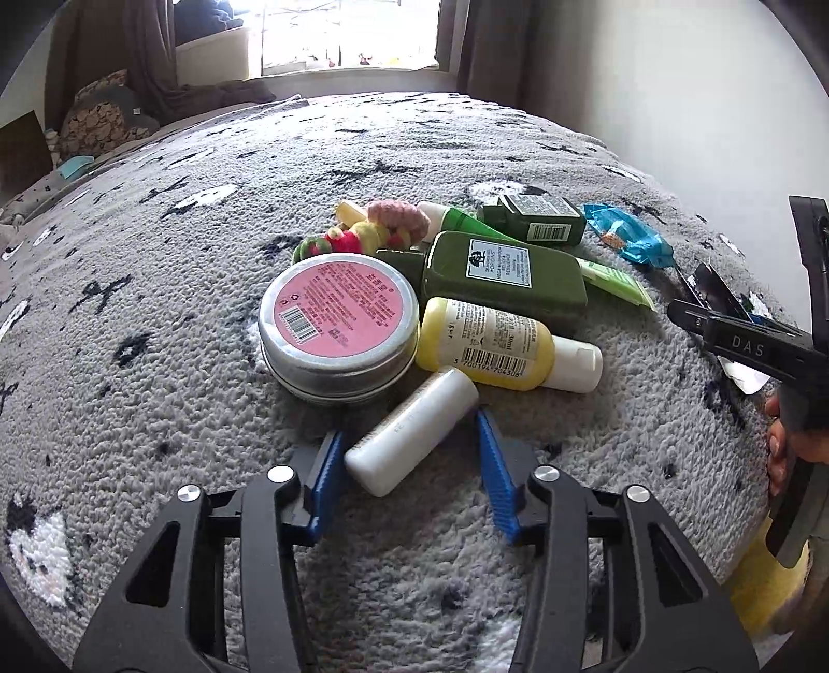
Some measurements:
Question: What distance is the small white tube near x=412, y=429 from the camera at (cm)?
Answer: approx. 9.9 cm

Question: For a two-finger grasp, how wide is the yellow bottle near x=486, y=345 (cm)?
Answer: approx. 3.0 cm

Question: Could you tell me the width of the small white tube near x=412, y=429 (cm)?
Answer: approx. 1.9 cm

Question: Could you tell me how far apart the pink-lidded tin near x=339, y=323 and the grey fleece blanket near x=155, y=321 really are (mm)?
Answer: approx. 128 mm

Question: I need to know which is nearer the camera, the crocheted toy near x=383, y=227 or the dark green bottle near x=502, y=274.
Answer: the dark green bottle

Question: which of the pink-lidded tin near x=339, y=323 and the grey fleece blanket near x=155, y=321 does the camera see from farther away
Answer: the grey fleece blanket

